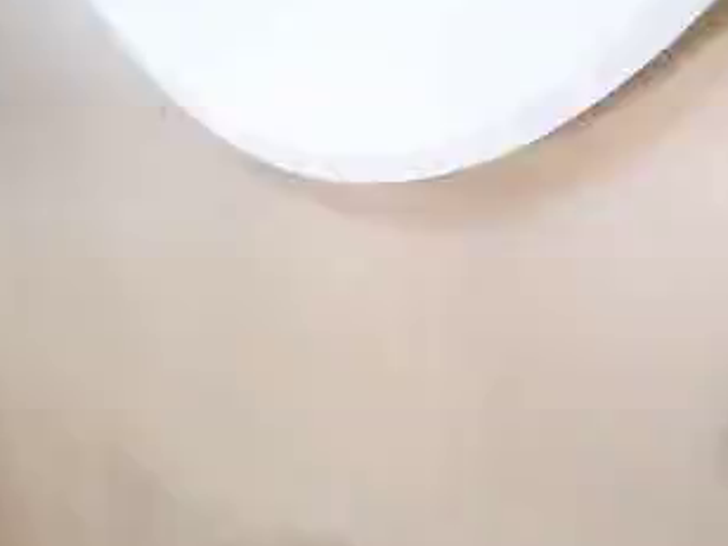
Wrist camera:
### what depth is pixel <679, 280> at
[1] 11.8 centimeters [2] 43.0 centimeters [3] 18.2 centimeters [4] 27.9 centimeters
[1] 11.8 centimeters

### Which sits closer to the camera, pixel <88, 166> or pixel <291, 62>, in this frame?
[1] pixel <291, 62> [2] pixel <88, 166>
[1] pixel <291, 62>

### Need the closer of pixel <478, 360> and pixel <280, 507> to the camera.
[1] pixel <280, 507> [2] pixel <478, 360>
[2] pixel <478, 360>

